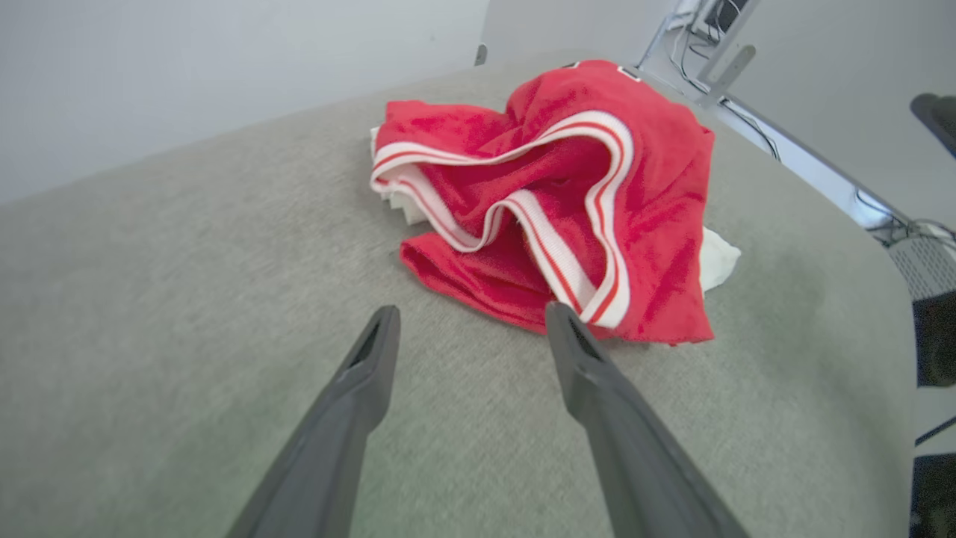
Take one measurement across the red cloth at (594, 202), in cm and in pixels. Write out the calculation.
True span: about 15.5 cm
Edges: (415, 202), (705, 202)
Span in the image = 705 - 415 = 290 px
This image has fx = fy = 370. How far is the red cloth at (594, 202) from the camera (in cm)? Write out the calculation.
Depth = focal length * true span / span in the image = 370 * 15.5 / 290 = 19.8 cm
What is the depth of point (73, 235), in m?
0.173
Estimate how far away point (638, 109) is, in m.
0.173
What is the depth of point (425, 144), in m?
0.193
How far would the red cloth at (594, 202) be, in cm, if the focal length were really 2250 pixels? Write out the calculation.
Depth = focal length * true span / span in the image = 2250 * 15.5 / 290 = 120.3 cm
